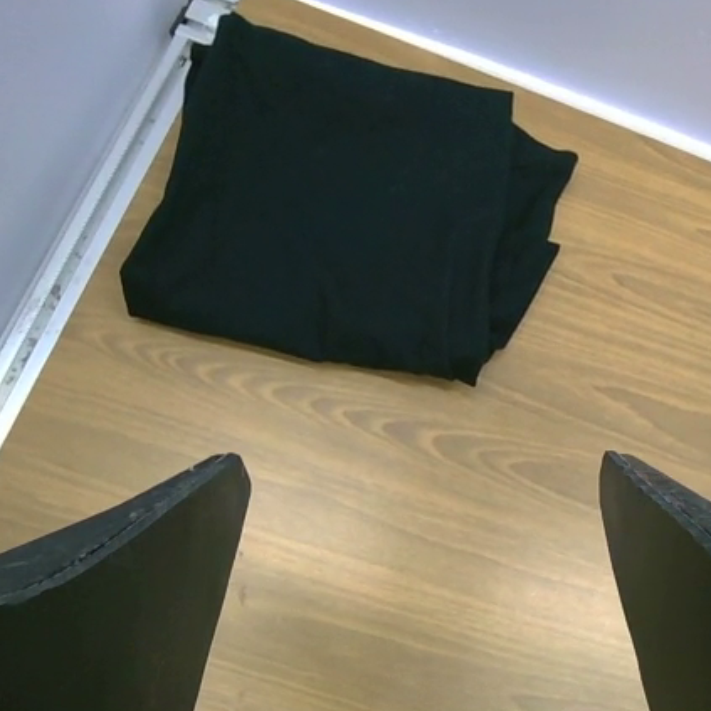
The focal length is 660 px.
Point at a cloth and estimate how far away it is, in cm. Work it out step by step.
Position in the image: (355, 209)
Endpoints: (173, 161), (547, 268)
Size in the image = √((547 − 173)² + (268 − 161)²) = 389 px
True size ≈ 26.5 cm
Depth = focal length × true size / size in the image = 660 × 26.5 / 389 = 45.0 cm
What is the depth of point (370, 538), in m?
0.43
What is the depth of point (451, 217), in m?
0.46
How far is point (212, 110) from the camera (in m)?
0.45
